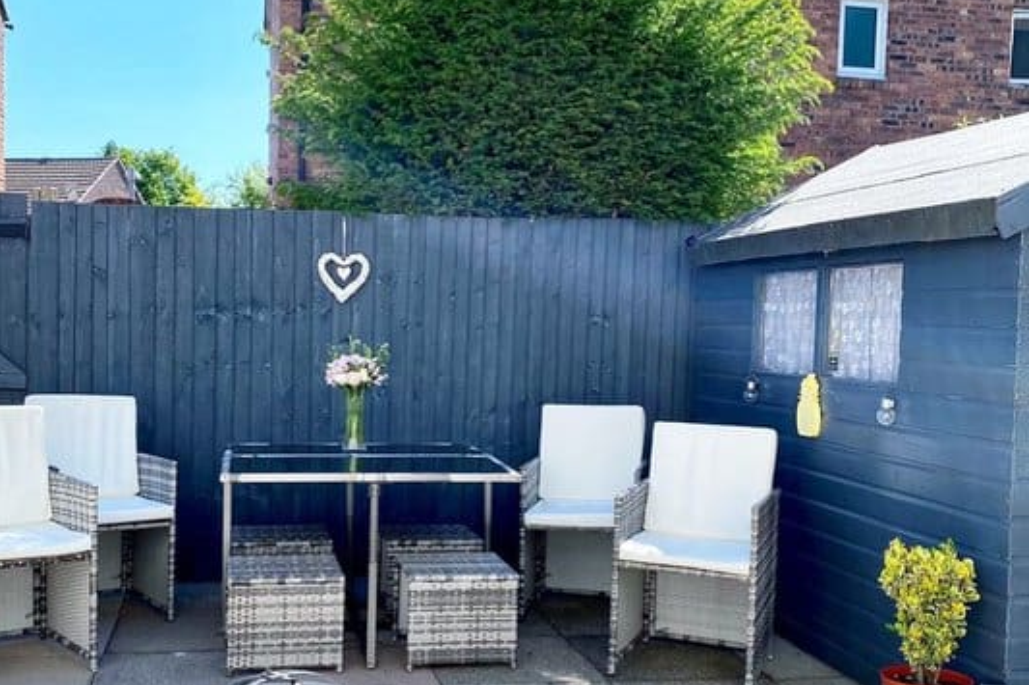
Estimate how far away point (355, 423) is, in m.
5.285
